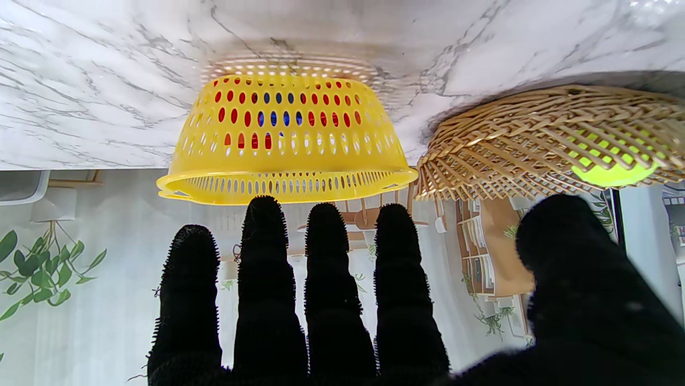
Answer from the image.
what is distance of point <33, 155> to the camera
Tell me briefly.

About 31.7 cm from the camera.

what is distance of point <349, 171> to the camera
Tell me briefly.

About 15.4 cm from the camera.

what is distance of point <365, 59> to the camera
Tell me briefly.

About 17.8 cm from the camera.

